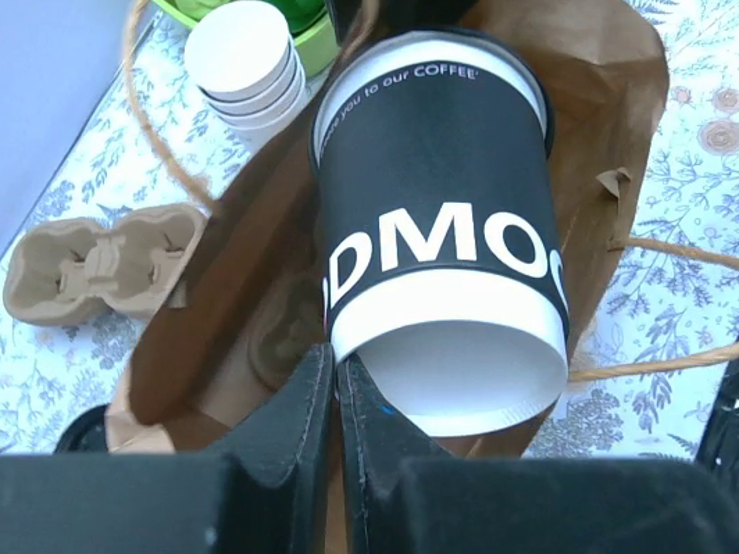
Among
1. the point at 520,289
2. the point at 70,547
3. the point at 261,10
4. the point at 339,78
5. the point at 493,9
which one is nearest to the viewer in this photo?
the point at 70,547

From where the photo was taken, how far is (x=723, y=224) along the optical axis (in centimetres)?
48.8

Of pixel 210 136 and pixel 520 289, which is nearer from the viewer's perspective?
pixel 520 289

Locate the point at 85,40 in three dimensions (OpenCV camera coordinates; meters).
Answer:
(-0.334, -0.278, 0.628)

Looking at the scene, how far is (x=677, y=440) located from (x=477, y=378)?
370 millimetres

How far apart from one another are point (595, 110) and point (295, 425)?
207mm

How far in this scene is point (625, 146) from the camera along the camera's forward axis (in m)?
0.233

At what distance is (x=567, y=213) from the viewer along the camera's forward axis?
0.245 metres

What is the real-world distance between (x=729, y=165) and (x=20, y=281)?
67.3 cm

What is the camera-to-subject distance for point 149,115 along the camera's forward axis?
63.4cm

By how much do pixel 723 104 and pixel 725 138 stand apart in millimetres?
36

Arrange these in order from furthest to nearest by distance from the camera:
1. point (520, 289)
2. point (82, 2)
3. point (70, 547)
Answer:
point (82, 2) > point (520, 289) > point (70, 547)

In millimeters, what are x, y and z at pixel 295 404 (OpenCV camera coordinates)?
(-14, 24, 101)

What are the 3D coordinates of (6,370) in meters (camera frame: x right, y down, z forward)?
(-0.383, 0.098, 0.547)

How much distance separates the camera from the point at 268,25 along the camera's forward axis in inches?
17.16

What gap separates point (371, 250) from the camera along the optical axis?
141 millimetres

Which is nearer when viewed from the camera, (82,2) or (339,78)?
(339,78)

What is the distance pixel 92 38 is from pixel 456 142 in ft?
2.125

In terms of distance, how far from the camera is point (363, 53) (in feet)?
0.598

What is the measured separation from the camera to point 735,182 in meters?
0.499

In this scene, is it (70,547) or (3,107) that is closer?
(70,547)

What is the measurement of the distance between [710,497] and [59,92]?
739mm

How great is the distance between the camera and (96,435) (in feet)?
1.551
